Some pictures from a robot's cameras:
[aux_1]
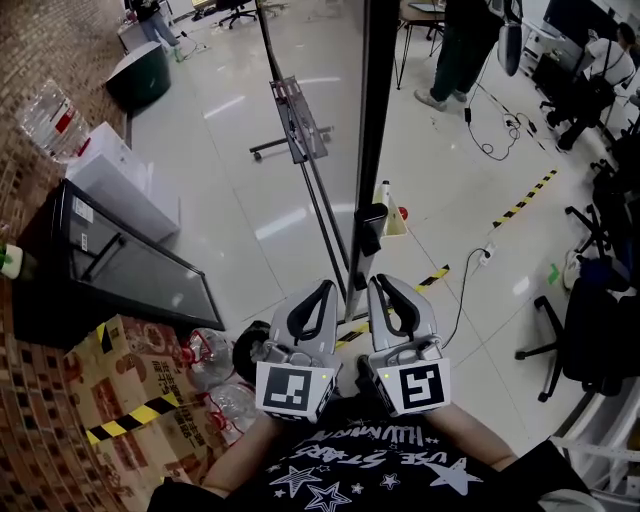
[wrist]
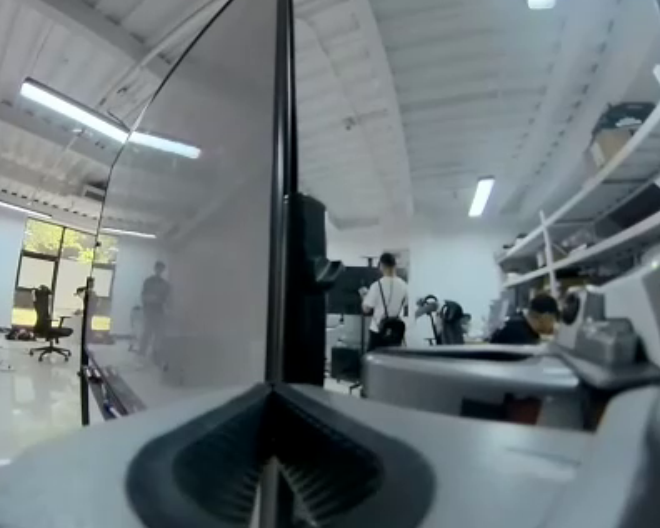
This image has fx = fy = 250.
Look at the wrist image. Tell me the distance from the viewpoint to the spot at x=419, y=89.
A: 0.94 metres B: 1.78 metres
B: 1.78 metres
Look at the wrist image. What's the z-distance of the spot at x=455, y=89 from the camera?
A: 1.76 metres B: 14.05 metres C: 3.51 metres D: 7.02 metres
A: 1.76 metres
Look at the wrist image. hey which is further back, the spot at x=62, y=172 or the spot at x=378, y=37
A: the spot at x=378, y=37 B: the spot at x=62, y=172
B: the spot at x=62, y=172
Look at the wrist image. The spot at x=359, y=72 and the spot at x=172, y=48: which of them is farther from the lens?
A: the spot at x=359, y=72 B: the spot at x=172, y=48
A: the spot at x=359, y=72
